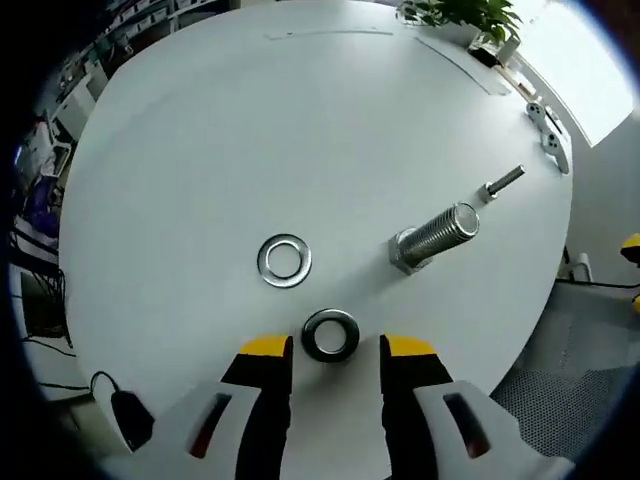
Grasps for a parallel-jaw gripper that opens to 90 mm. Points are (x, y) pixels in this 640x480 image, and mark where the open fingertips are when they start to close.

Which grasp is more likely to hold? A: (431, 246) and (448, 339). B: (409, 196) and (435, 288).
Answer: B

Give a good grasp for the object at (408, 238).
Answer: [[404, 208], [454, 270]]

